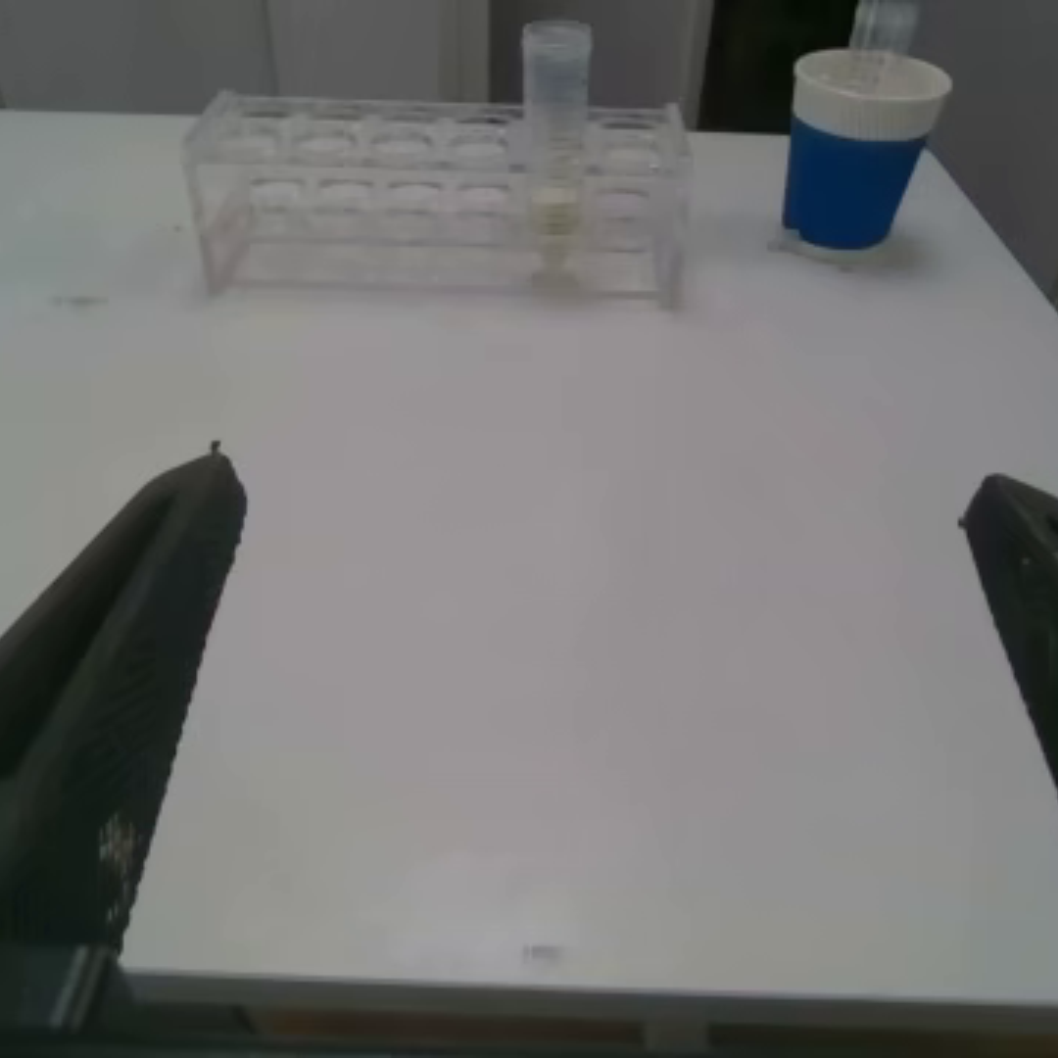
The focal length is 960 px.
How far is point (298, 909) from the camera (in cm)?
24.7
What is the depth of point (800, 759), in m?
0.28
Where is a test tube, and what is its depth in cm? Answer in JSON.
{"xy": [553, 113], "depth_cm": 44.0}
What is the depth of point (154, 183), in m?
0.58
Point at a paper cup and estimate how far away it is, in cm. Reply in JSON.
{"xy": [862, 130], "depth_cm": 47.1}
